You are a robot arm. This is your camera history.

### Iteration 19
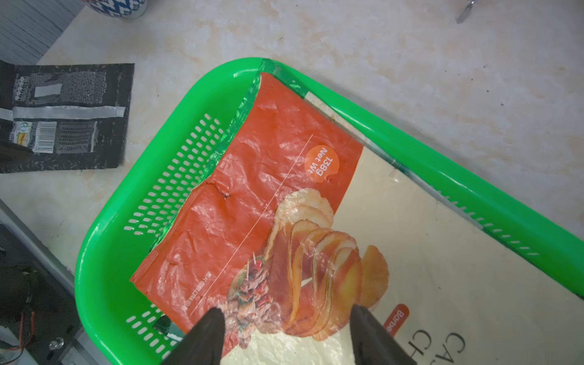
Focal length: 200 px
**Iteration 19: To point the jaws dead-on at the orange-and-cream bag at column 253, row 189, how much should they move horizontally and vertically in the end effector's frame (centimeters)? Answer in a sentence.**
Slide 2.9 cm to the left and 1.9 cm up.


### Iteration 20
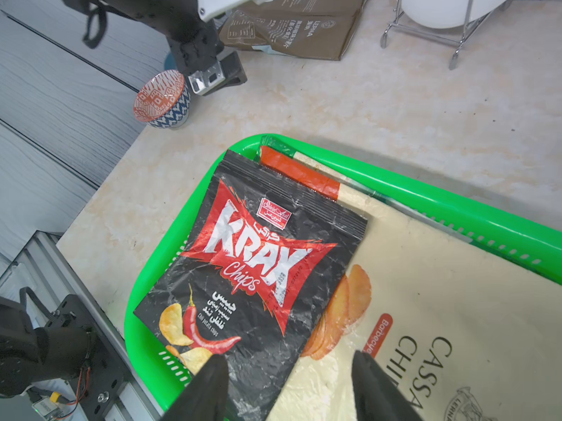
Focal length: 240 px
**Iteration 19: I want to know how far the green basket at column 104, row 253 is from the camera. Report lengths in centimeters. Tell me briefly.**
17.3 cm or so.

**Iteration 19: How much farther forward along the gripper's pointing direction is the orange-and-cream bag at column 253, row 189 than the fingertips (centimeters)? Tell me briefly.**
8.2 cm or so.

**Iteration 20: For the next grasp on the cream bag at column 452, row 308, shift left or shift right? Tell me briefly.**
The cream bag at column 452, row 308? right.

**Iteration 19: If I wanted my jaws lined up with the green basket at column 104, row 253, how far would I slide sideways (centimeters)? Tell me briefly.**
Best guess: 15.7 cm to the left.

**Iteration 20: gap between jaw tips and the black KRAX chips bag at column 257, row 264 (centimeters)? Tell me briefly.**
Around 13.1 cm, I'd say.

